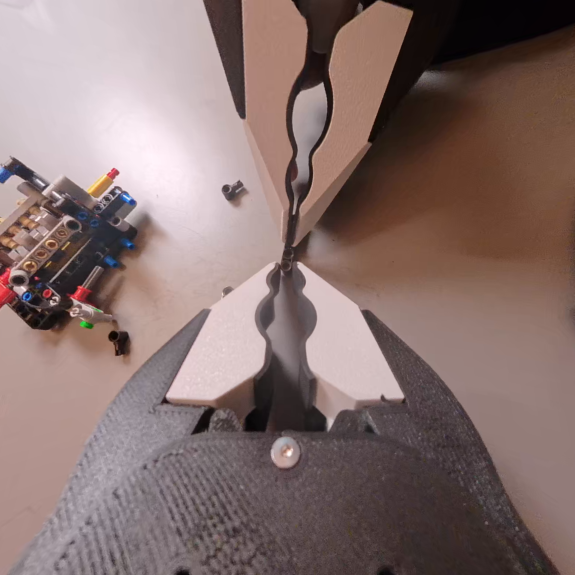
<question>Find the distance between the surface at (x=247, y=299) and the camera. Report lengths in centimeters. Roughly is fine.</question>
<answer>10 centimeters.</answer>
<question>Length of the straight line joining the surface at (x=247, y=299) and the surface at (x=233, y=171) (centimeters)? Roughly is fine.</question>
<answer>12 centimeters.</answer>
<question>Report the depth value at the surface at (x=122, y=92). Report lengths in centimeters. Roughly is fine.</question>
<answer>21 centimeters.</answer>
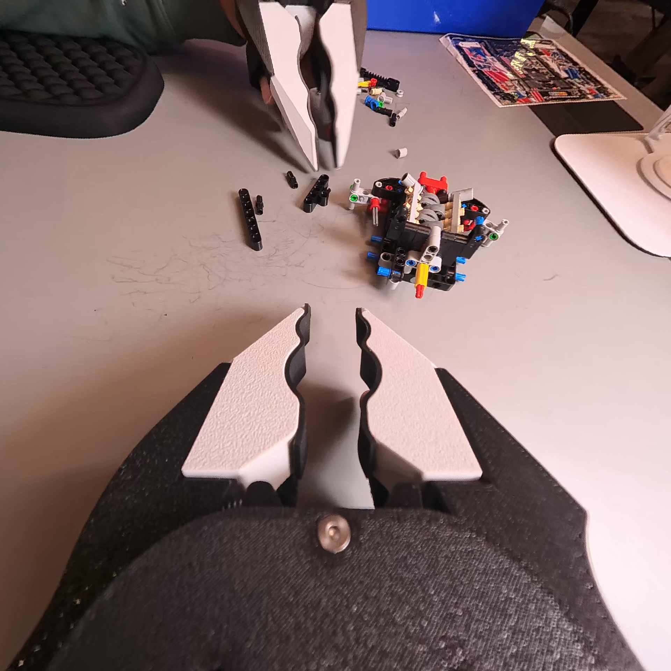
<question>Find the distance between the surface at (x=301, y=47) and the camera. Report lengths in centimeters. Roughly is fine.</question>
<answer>22 centimeters.</answer>
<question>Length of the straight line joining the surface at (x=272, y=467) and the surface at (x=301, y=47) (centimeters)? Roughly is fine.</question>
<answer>30 centimeters.</answer>
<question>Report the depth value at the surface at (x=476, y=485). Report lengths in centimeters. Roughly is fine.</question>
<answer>6 centimeters.</answer>
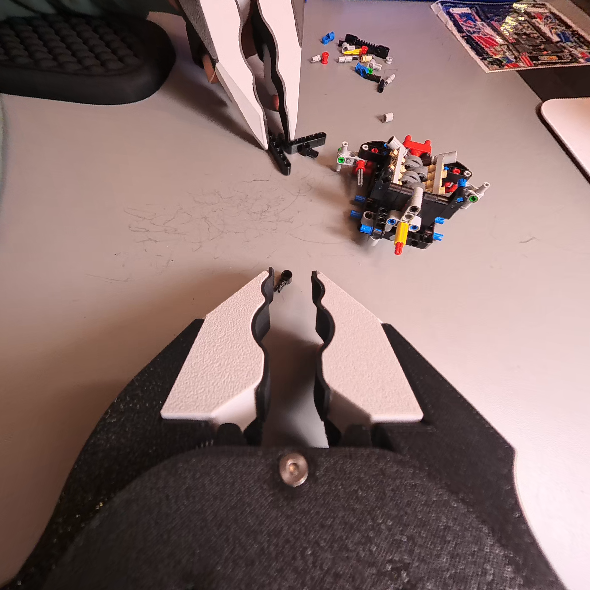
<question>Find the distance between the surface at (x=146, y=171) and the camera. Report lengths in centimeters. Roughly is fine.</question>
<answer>21 centimeters.</answer>
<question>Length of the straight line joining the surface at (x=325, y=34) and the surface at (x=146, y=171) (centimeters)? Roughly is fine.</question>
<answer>29 centimeters.</answer>
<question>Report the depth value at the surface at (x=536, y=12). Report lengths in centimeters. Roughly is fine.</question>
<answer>37 centimeters.</answer>
